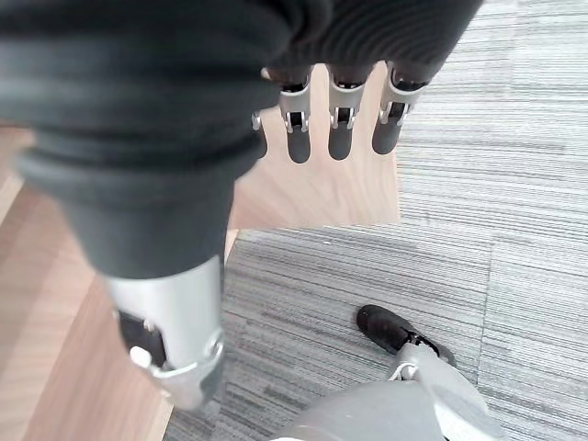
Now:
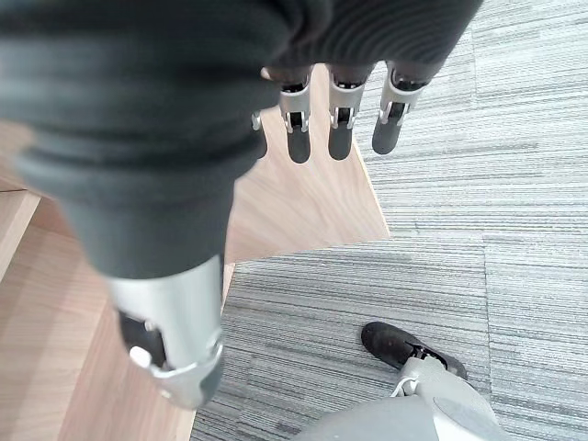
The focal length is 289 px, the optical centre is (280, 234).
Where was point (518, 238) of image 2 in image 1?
[528, 239]
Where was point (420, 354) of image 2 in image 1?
[414, 340]
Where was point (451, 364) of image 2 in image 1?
[443, 353]
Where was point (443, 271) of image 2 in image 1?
[447, 263]
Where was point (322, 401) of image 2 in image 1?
[311, 372]
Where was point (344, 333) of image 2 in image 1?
[340, 312]
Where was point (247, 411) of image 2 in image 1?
[237, 372]
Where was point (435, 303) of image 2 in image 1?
[435, 293]
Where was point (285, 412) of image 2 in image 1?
[274, 378]
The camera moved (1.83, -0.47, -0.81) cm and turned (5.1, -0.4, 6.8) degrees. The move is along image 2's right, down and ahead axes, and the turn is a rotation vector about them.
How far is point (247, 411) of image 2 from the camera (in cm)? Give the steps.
Same point in image 1: (237, 372)
Lens distortion: small
Corrected for the turn = (237, 372) rotated by (-5.1, 0.4, -6.8) degrees = (256, 409)
Shift in x = 256 - 247 = 9 px, too small to triangulate
Depth ~ 62.0 cm
